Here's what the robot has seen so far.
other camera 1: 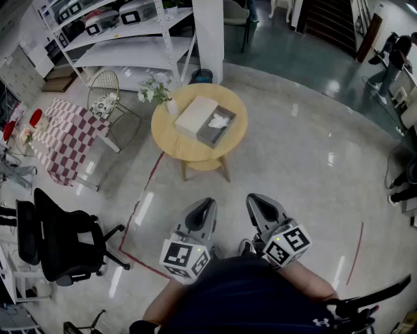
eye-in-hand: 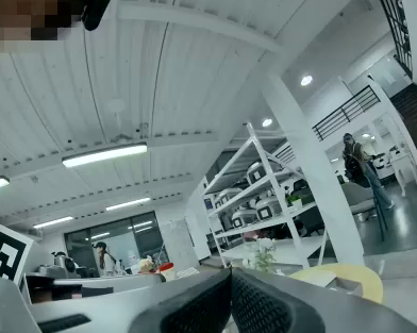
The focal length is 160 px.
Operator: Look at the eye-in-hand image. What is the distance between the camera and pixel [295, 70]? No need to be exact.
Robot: 4.8 m.
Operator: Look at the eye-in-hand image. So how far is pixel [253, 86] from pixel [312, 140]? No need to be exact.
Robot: 1.1 m.
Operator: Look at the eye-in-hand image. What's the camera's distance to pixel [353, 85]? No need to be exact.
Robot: 4.5 m.
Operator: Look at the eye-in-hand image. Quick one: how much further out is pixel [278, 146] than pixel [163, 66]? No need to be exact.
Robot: 0.3 m.
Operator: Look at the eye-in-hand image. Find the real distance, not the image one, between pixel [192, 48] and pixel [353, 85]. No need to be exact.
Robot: 6.7 m.
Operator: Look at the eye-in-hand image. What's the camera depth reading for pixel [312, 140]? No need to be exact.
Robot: 1.5 m.
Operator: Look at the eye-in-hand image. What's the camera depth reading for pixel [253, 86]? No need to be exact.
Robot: 2.1 m.
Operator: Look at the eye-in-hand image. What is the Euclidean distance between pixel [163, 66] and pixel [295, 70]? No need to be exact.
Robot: 5.2 m.
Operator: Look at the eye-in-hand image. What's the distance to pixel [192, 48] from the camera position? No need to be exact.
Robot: 1.6 m.
